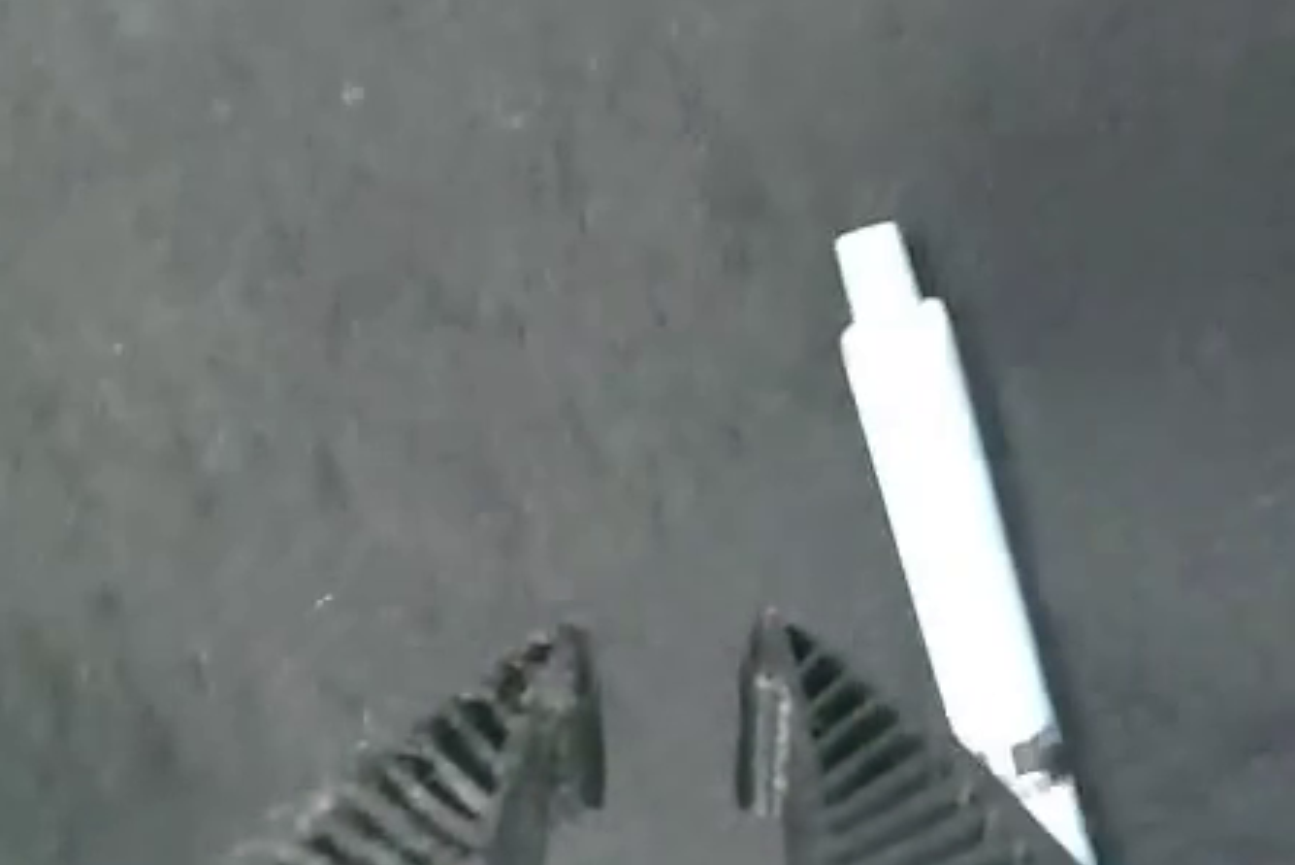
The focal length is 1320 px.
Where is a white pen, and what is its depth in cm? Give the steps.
Pixel: (947, 540)
Opposite edges: (903, 574), (1009, 544)
Apparent size = sqrt((1009 - 903)^2 + (574 - 544)^2) = 110 px
True size ≈ 1.4 cm
Distance = focal length * true size / apparent size = 1320 * 1.4 / 110 = 16.8 cm
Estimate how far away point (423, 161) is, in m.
0.164
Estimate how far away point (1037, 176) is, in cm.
15.5
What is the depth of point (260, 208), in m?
0.168
